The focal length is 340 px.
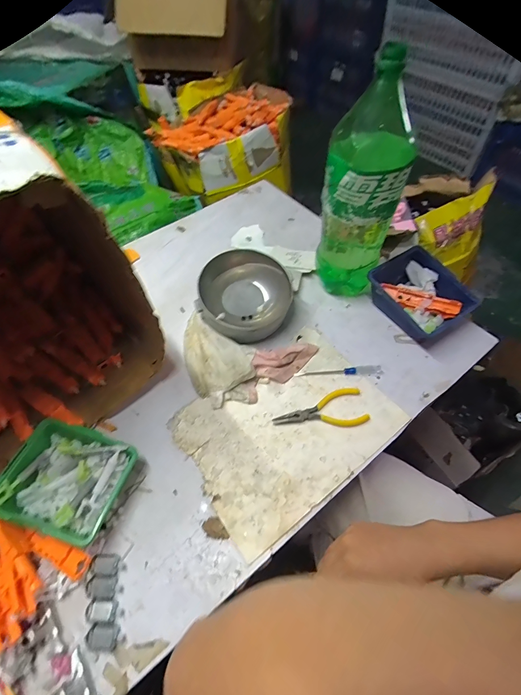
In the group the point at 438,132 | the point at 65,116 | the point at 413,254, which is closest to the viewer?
the point at 413,254

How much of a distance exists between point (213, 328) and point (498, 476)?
983 mm

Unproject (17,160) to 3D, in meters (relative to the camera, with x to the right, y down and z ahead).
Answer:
(-0.184, -0.141, 0.253)

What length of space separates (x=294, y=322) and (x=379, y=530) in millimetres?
322

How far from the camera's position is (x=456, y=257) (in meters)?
0.634

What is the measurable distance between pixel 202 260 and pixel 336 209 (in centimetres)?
28.1

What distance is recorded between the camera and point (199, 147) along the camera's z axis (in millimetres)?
860

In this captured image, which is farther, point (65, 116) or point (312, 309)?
point (65, 116)

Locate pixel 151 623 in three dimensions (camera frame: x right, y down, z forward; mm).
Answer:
(-110, 280, 342)

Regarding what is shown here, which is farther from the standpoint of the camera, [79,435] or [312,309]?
[312,309]

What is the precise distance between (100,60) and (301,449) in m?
1.151

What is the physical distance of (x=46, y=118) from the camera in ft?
2.674

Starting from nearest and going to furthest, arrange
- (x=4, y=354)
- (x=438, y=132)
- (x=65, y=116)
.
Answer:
(x=4, y=354) → (x=65, y=116) → (x=438, y=132)

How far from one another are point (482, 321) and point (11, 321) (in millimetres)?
1548

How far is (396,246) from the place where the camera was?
63.9cm

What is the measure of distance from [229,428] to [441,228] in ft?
1.660

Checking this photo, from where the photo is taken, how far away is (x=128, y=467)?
0.402 m

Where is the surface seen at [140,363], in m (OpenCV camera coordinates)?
(-0.175, 0.023, 0.487)

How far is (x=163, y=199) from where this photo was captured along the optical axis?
722 mm

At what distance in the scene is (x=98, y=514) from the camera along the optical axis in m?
0.369

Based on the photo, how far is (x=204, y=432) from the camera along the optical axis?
0.454 m

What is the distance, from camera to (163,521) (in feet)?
1.308

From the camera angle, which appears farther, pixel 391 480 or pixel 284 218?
pixel 284 218
